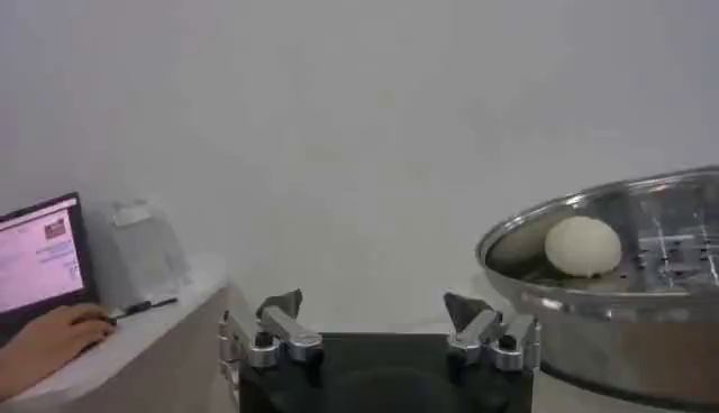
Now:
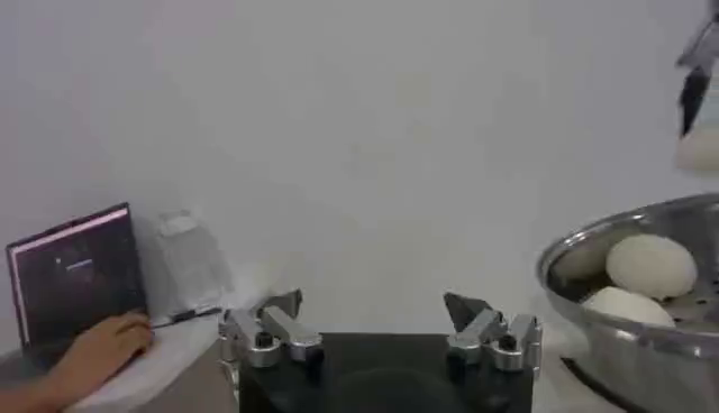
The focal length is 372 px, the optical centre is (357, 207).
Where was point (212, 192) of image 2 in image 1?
[169, 180]
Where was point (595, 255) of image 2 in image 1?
[534, 237]
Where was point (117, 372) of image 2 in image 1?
[63, 364]
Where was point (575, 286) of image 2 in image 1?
[517, 266]
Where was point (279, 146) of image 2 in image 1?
[237, 134]
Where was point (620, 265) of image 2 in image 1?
[557, 246]
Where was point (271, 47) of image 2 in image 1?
[228, 32]
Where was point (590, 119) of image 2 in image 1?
[537, 110]
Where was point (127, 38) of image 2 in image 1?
[73, 17]
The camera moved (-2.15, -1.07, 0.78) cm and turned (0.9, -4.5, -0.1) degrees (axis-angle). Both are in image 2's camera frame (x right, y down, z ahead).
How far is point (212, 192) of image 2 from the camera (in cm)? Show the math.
In image 1: (169, 180)
Lens distortion: small
Corrected for the turn = (169, 180) rotated by (-0.9, 4.5, 0.1) degrees = (205, 186)
Disparity in x = 205 - 212 = -7 px, too small to triangulate
Estimated depth ≈ 76.3 cm
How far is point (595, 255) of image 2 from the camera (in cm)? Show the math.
In image 1: (534, 237)
Lens distortion: small
Corrected for the turn = (534, 237) rotated by (-0.9, 4.5, 0.1) degrees = (572, 245)
Disparity in x = 572 - 595 = -23 px
Pixels from centre = 572 - 357 = 215 px
Depth = (focal length × move right - pixels from centre × move ahead) / disparity = (372 × (-2.15) - 215 × 0.78) / (-23) = (-799.8 - 167.7) / (-23) = -967.5 / (-23) = 42.1 cm
